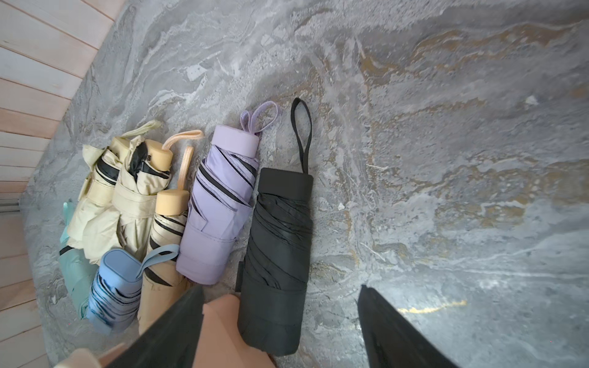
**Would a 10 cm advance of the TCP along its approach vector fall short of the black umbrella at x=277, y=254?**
no

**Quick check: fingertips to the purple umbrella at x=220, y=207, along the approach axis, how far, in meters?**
0.122 m

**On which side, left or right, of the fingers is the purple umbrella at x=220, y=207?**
left

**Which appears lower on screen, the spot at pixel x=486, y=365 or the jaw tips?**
the spot at pixel x=486, y=365

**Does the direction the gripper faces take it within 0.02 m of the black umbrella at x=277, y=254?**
no

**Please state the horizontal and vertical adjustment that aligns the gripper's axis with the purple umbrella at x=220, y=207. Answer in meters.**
0.068 m left and 0.033 m down

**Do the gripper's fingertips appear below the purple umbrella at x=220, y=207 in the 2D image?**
yes

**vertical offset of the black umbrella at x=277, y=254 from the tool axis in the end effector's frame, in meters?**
0.051 m down

